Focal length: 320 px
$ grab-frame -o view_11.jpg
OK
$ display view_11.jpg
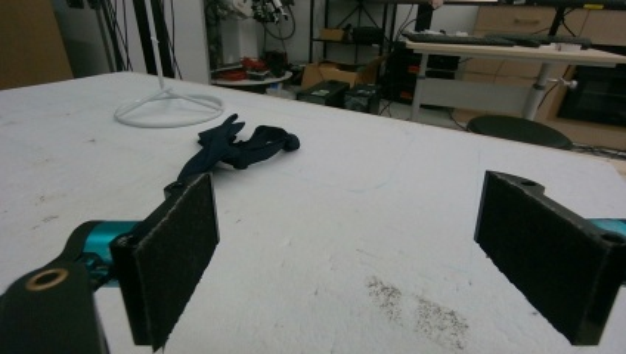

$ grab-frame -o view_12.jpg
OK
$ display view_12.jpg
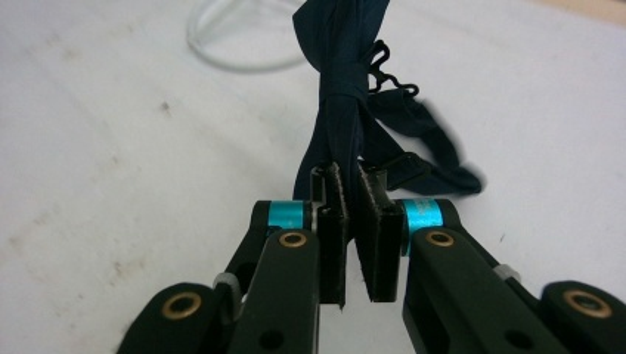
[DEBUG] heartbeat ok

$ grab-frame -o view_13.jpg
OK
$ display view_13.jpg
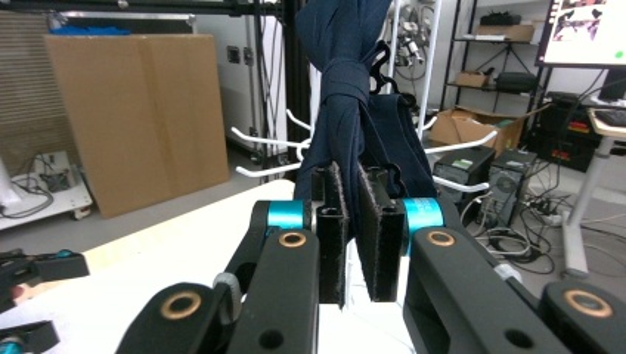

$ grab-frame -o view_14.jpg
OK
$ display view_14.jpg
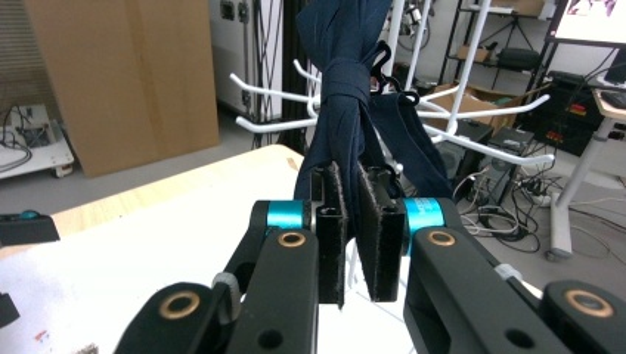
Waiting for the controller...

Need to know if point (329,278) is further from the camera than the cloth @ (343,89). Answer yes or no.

No.

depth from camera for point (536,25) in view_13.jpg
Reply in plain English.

Looks like 2.3 meters.

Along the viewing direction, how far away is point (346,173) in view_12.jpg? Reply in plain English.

It's 0.1 meters away.

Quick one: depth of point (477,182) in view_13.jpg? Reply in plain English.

The depth is 1.5 meters.

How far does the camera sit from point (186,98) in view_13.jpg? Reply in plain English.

It's 1.8 meters away.

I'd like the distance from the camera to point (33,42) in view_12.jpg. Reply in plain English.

0.3 meters or so.

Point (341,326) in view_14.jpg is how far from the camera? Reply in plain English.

I'd say 0.3 meters.

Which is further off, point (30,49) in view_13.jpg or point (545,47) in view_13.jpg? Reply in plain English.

Point (30,49) in view_13.jpg.

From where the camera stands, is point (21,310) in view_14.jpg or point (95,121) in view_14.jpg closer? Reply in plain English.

That would be point (21,310) in view_14.jpg.

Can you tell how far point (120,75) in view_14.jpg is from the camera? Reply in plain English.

About 1.6 meters from the camera.

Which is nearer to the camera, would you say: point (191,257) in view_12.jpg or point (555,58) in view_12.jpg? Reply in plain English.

Point (191,257) in view_12.jpg is nearer.

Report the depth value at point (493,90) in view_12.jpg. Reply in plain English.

It's roughly 0.2 meters from the lens.

